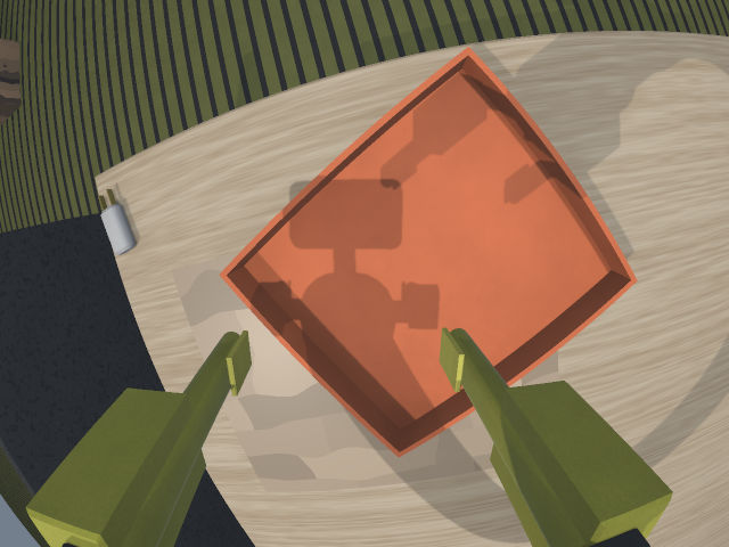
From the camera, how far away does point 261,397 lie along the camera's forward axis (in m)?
0.313

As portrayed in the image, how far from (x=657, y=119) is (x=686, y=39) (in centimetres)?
9.3

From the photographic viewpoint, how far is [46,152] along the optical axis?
109.8cm

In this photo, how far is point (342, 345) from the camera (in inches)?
11.35

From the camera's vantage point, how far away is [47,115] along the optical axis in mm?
1060

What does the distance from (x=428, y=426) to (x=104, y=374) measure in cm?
50.3

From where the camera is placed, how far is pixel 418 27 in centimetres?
88.4

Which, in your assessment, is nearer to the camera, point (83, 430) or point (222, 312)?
point (222, 312)

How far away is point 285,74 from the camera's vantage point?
95.6 cm

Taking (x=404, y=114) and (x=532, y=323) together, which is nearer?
(x=404, y=114)

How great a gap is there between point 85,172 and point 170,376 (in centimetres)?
124.2

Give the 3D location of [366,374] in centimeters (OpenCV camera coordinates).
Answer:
(0.1, 8.0, 29.2)

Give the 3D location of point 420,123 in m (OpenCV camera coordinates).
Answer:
(0.039, -0.103, 0.242)

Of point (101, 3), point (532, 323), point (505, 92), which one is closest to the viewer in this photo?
point (505, 92)

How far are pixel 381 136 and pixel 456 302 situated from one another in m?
0.130

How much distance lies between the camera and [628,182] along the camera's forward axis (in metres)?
0.235

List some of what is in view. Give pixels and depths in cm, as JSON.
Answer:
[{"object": "charger", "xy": [116, 225], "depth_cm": 27.4}, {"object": "tray", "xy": [432, 255], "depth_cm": 26.3}]

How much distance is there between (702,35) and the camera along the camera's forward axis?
18.8 cm
